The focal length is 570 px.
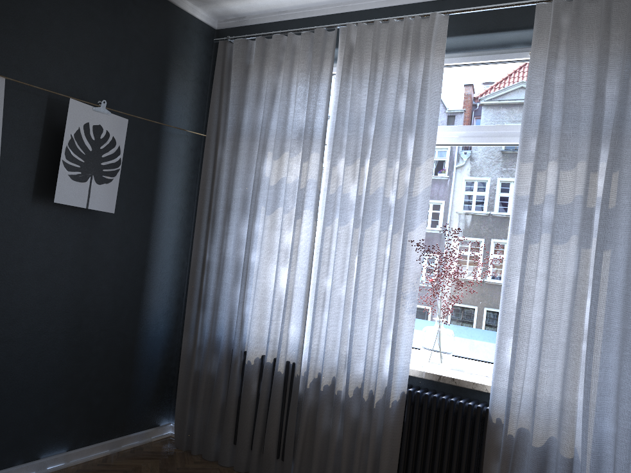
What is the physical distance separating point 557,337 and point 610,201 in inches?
26.1

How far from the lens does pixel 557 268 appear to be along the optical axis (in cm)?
267

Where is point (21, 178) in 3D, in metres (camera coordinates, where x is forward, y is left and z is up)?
(2.97, 1.54, 0.30)

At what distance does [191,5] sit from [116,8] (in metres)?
0.63

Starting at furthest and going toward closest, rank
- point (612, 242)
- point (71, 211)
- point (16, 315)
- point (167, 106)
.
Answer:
point (167, 106), point (71, 211), point (16, 315), point (612, 242)

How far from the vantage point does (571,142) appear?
2.69 meters

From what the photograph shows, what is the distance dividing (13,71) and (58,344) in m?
1.50

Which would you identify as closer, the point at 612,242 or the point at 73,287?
the point at 612,242

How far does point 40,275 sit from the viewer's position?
3.11m

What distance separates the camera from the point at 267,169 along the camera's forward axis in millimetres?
3652

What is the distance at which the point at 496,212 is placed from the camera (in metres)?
3.26

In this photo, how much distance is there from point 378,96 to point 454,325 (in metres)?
1.40

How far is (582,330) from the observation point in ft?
8.50

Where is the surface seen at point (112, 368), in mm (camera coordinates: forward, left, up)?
(3584, 1286, -835)

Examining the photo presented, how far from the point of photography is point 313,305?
10.9ft

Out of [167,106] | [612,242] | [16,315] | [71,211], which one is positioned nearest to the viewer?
[612,242]

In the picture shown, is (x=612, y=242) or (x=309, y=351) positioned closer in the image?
(x=612, y=242)

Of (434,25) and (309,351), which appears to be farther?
(309,351)

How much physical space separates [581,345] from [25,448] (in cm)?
294

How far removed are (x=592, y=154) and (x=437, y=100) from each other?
850 mm

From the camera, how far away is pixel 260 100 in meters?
3.72

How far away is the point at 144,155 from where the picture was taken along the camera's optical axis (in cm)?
368

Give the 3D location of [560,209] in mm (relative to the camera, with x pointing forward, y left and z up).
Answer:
(2687, -1152, 126)
